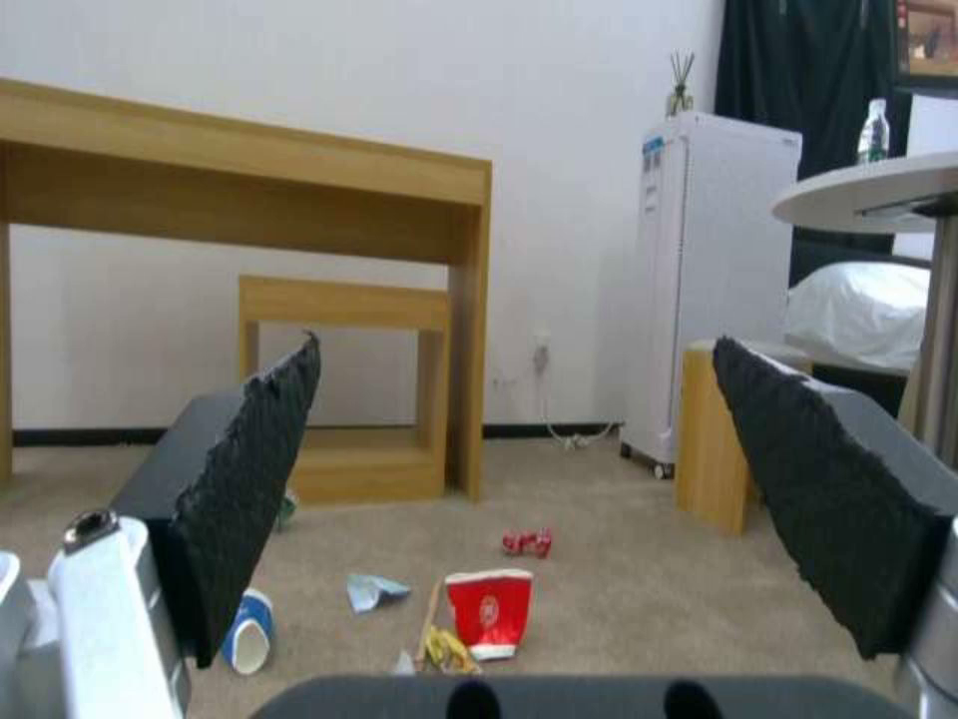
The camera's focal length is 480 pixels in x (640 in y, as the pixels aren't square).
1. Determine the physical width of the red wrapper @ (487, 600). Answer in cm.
13.5
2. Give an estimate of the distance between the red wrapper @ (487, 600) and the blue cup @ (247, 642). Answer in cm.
39.5
